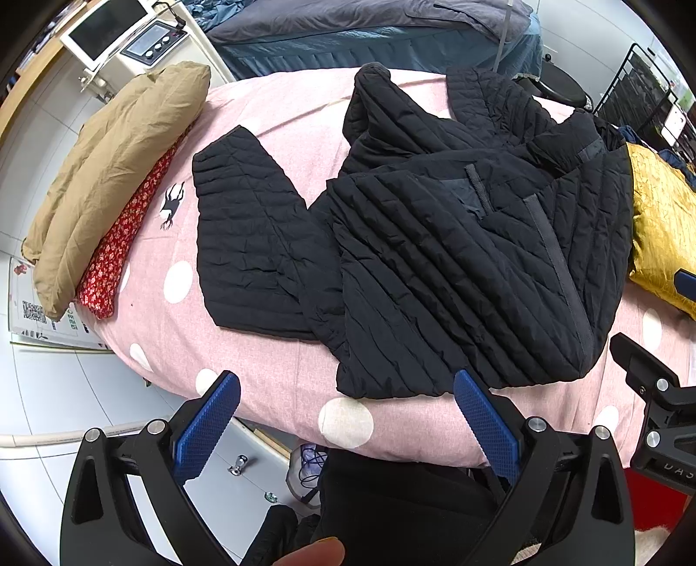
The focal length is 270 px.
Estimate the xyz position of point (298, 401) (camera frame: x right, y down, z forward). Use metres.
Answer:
(-0.056, 0.137, 0.316)

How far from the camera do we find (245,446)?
0.85 m

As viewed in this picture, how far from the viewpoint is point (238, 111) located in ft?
1.40

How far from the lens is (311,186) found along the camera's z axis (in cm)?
37.1

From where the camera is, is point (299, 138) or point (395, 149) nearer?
point (395, 149)

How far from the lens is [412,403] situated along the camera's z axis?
28.1cm

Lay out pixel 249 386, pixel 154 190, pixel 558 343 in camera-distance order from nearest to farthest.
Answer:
pixel 558 343 → pixel 249 386 → pixel 154 190

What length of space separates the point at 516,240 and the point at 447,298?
3.62 inches

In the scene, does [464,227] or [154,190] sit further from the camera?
[154,190]

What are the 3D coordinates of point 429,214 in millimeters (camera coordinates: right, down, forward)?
(81, -74, 229)

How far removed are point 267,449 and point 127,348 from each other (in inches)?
27.72

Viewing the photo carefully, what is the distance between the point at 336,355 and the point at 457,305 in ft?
0.45

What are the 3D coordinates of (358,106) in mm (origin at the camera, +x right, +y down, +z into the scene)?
(21, -241, 279)

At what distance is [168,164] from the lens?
430 millimetres

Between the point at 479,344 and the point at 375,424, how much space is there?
6.17 inches

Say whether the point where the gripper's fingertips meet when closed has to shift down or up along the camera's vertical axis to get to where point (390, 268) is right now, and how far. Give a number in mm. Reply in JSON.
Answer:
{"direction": "up", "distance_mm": 60}

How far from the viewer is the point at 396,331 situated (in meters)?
0.27

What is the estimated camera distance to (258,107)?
1.374 feet

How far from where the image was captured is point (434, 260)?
23.6 centimetres

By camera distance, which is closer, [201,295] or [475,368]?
[475,368]

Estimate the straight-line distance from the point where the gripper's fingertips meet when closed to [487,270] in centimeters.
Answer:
16.8

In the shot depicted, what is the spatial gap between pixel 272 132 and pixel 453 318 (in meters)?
0.43

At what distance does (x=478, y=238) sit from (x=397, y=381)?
0.539 feet

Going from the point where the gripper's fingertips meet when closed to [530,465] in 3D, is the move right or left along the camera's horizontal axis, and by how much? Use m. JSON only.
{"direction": "right", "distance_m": 0.050}

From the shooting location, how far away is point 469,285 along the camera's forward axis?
0.23 m

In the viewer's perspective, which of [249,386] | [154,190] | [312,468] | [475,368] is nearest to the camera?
[475,368]

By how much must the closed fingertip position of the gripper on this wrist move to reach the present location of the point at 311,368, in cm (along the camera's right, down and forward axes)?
(-3.7, 5.7, 18.6)
